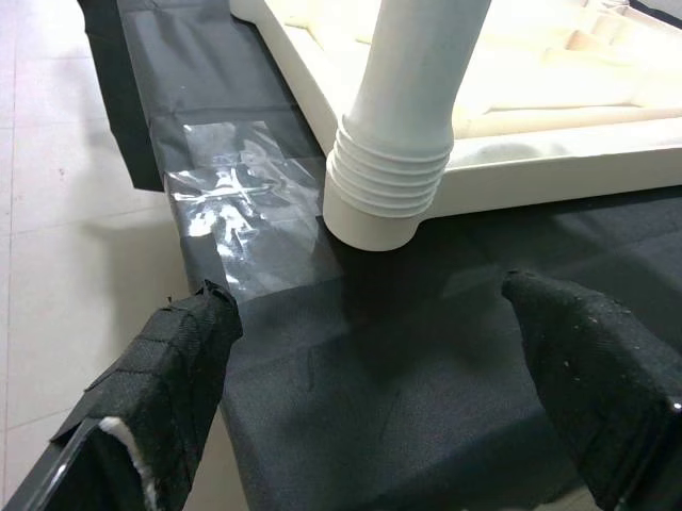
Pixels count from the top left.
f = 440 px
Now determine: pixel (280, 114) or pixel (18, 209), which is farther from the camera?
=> pixel (18, 209)
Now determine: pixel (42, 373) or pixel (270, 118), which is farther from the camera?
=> pixel (42, 373)
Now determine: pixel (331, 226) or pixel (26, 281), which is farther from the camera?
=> pixel (26, 281)
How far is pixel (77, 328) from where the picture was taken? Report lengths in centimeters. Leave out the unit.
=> 89.2
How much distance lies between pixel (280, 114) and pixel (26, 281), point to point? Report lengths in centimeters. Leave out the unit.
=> 90.9
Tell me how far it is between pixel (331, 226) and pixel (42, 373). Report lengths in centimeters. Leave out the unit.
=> 85.7
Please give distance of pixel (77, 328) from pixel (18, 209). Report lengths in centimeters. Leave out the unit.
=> 40.5
